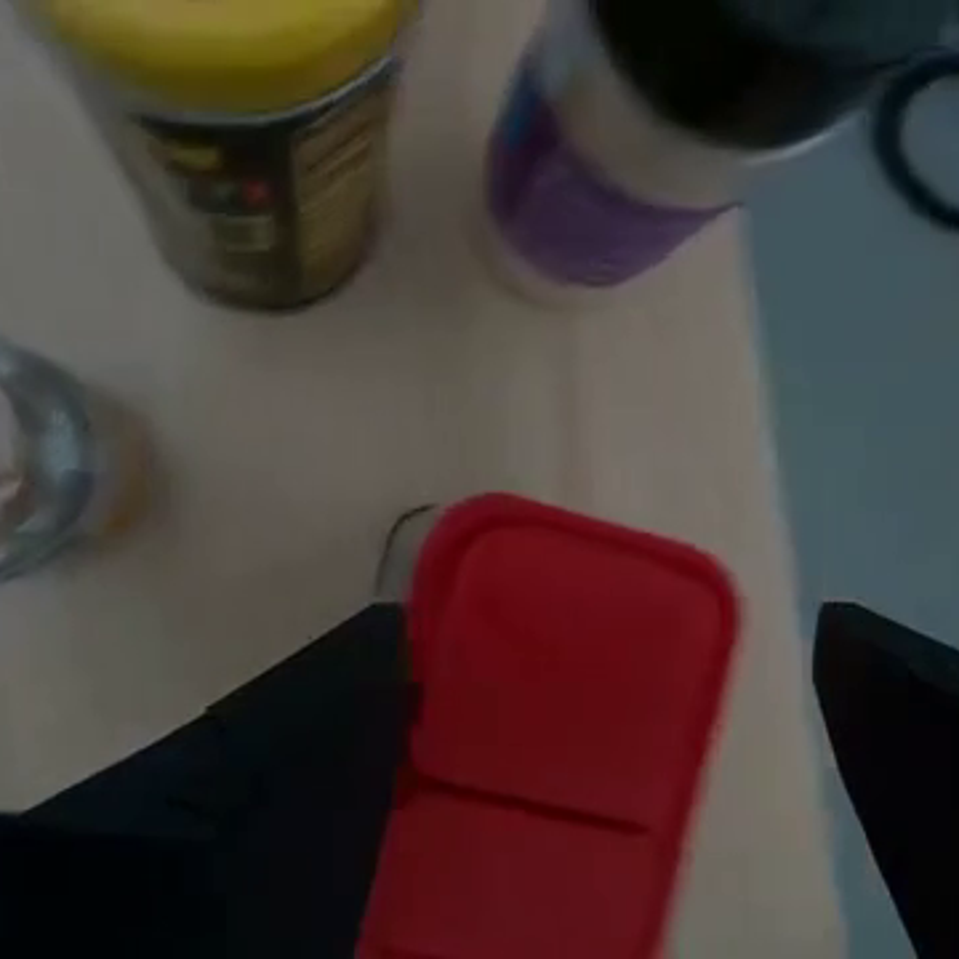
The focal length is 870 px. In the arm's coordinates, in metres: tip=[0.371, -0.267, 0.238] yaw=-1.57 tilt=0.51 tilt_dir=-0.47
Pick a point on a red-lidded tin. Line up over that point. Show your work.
Red-lidded tin: at (552, 699)
Where the gripper would land: (596, 625)
Offset right in the image ≈ -0.006 m
Offset up in the image ≈ -0.010 m
Image right, in the arm's axes = (cos(yaw), sin(yaw)) = (cos(-1.57), sin(-1.57)) = (0.001, -1.000)
Image up, in the arm's axes = (-sin(yaw), cos(yaw)) = (1.000, 0.001)
Move = offset right × image right + offset up × image up = -0.006 × (0.001, -1.000) + (-0.010) × (1.000, 0.001) = (-0.010, 0.006) m
Goal = tip + move = (0.371, -0.267) + (-0.010, 0.006) = (0.361, -0.261) m
Distance to move = √((-0.010)² + 0.006²) = 0.012 m
Lined up to begin with (within 0.02 m)? 0.012 < 0.02, so yes
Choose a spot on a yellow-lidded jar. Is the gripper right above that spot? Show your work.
Yellow-lidded jar: at (243, 134)
Where the gripper would land: (596, 625)
Offset right in the image ≈ -0.047 m
Offset up in the image ≈ 0.057 m
Image right, in the arm's axes = (cos(yaw), sin(yaw)) = (cos(-1.57), sin(-1.57)) = (0.001, -1.000)
Image up, in the arm's axes = (-sin(yaw), cos(yaw)) = (1.000, 0.001)
Move = offset right × image right + offset up × image up = -0.047 × (0.001, -1.000) + 0.057 × (1.000, 0.001) = (0.057, 0.047) m
Goal = tip + move = (0.371, -0.267) + (0.057, 0.047) = (0.428, -0.220) m
Distance to move = √(0.057² + 0.047²) = 0.074 m
Lined up (within 0.02 m)? 0.074 ≥ 0.02, so no
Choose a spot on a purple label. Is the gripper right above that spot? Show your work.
Purple label: at (611, 230)
Where the gripper would land: (596, 625)
Offset right in the image ≈ 0.010 m
Offset up in the image ≈ 0.065 m
Image right, in the arm's axes = (cos(yaw), sin(yaw)) = (cos(-1.57), sin(-1.57)) = (0.001, -1.000)
Image up, in the arm's axes = (-sin(yaw), cos(yaw)) = (1.000, 0.001)
Move = offset right × image right + offset up × image up = 0.010 × (0.001, -1.000) + 0.065 × (1.000, 0.001) = (0.065, -0.010) m
Goal = tip + move = (0.371, -0.267) + (0.065, -0.010) = (0.436, -0.277) m
Distance to move = √(0.065² + (-0.010)²) = 0.066 m
Lined up (within 0.02 m)? 0.066 ≥ 0.02, so no
